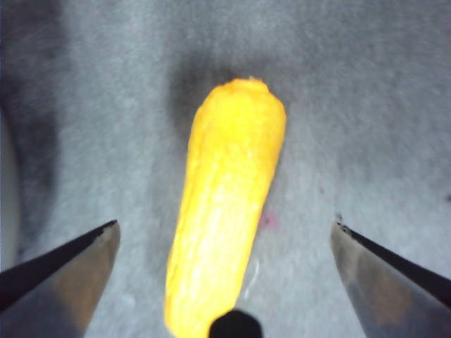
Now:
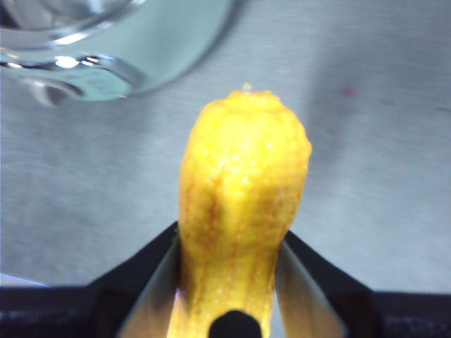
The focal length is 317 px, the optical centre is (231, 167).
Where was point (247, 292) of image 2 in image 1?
moved
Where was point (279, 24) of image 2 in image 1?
[114, 150]
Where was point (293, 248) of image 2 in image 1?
on the gripper
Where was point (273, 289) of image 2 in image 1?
moved
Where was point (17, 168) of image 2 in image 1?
out of view
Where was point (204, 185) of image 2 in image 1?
moved
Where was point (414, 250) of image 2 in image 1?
out of view
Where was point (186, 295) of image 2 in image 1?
moved
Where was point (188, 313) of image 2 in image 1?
moved
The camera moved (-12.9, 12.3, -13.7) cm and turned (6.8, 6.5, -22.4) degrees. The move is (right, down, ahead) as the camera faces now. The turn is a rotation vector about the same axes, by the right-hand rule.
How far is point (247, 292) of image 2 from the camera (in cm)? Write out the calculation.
Match in image 1: it moved, so can't triangulate
Depth ~ 10.6 cm
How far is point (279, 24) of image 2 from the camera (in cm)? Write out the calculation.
Match in image 1: (114, 150)
Lens distortion: small
Without the rotation = (114, 150) rotated by (-6.8, -6.5, 22.4) degrees = (82, 135)
Parallax in x = 82 - 279 = -197 px
Pixels from centre = 82 - 231 = -149 px
Depth = (focal length * move right - pixels from centre * move ahead) / parallax = (317 * (-12.9) - (-149) * (-13.7)) / (-197) = (-4089.3 - 2041.3) / (-197) = -6130.6 / (-197) = 31.1 cm
